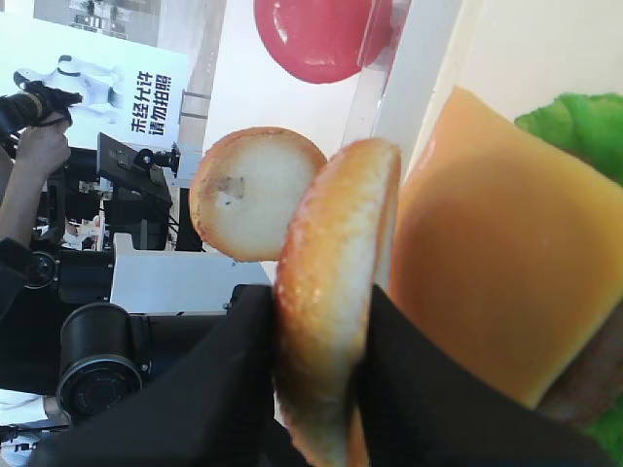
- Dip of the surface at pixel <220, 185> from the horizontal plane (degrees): 87 deg
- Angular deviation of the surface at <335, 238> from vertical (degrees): 37 deg
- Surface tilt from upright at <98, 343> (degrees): 14 deg
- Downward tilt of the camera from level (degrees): 27 deg
